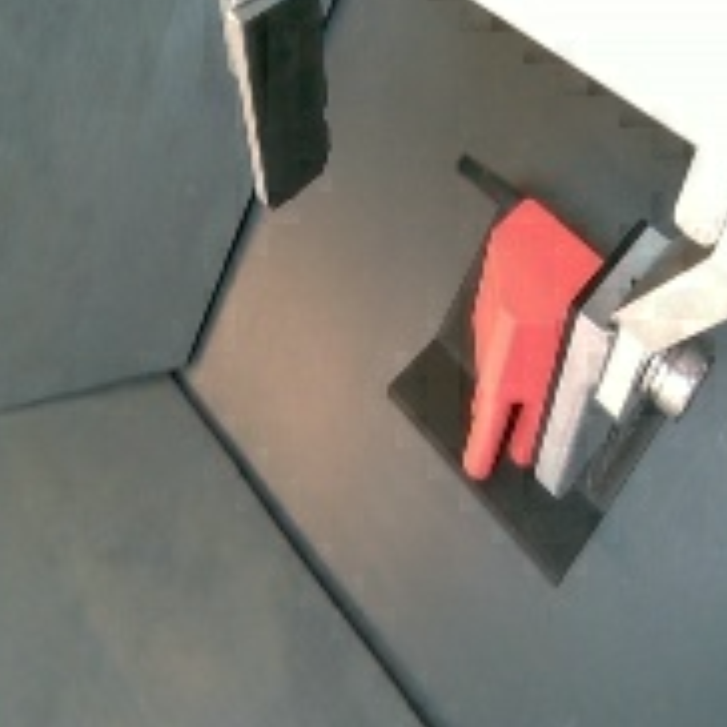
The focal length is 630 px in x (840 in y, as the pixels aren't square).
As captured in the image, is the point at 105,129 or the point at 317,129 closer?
the point at 317,129

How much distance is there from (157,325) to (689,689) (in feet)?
1.250

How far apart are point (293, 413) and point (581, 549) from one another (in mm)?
204

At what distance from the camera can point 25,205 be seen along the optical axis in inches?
16.65

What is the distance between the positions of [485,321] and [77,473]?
0.320 metres

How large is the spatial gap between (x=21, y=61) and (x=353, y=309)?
0.759 ft

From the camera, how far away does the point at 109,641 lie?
39.7cm

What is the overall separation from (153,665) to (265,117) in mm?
322

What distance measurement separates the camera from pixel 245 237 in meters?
0.447

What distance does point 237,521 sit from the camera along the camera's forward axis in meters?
0.430

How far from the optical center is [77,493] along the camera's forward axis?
0.441 metres

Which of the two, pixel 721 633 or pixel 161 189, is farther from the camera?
pixel 161 189

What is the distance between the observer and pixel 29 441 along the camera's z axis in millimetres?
460

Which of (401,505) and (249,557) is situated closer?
(401,505)

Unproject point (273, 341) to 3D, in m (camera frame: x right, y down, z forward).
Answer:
(-0.062, -0.011, 0.437)

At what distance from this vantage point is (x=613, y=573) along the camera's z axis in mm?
322

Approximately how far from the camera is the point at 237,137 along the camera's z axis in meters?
0.421

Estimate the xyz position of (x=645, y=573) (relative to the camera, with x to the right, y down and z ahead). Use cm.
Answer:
(14.7, 8.2, 31.4)

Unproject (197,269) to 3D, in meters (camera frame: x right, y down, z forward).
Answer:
(-0.117, -0.049, 0.449)

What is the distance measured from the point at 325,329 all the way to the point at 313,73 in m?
0.263

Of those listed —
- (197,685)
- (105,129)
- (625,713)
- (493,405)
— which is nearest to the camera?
(493,405)

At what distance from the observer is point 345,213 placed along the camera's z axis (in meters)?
0.404

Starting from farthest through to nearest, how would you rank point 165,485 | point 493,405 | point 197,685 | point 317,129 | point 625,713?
point 165,485 > point 197,685 > point 625,713 > point 493,405 > point 317,129
